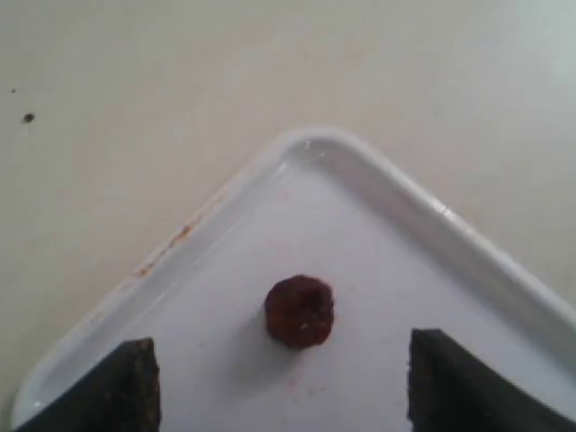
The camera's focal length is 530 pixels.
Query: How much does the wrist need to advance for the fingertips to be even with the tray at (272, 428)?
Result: 6.8 centimeters along the approach axis.
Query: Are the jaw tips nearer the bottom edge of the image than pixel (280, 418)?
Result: No.
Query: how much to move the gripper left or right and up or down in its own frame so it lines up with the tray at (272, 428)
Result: It's 0.2 centimeters to the left and 7.4 centimeters down in the gripper's frame.
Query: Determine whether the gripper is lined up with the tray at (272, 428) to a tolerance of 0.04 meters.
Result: no
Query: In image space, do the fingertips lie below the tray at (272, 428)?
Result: No.
